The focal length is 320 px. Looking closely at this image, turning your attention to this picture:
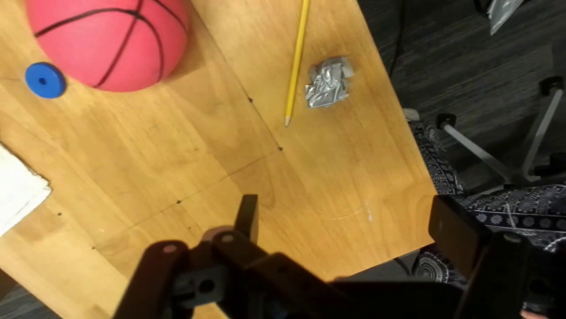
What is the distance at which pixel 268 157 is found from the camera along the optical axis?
39.9 centimetres

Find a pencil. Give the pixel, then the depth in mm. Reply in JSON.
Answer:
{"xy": [296, 66], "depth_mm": 345}

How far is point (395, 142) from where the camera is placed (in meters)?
0.389

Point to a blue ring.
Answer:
(45, 79)

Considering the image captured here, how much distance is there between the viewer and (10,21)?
334mm

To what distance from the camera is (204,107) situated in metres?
0.372

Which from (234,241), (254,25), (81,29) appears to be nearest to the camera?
(234,241)

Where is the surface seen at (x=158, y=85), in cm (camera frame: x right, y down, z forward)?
(-14.1, -8.4, 36.1)

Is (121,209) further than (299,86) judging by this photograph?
Yes

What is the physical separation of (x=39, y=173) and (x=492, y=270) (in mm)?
488

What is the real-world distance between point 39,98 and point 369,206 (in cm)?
41.5

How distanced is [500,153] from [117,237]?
1520mm

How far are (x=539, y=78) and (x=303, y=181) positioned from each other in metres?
1.329

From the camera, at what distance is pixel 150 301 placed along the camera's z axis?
8.4 centimetres

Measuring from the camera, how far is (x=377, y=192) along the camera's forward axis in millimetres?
418

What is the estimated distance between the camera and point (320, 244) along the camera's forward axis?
0.457 m

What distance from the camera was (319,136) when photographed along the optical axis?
38.6 centimetres

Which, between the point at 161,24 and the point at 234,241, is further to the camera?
the point at 161,24

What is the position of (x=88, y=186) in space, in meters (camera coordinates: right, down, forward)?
(-0.253, 0.033, 0.418)
